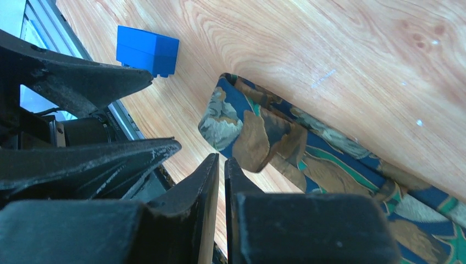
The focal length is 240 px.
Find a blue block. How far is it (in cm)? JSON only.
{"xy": [146, 49], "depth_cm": 24.1}
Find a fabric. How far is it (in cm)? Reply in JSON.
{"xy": [259, 130], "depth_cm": 16.8}
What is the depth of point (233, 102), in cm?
17.3
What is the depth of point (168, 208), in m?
0.068
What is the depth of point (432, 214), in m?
0.154
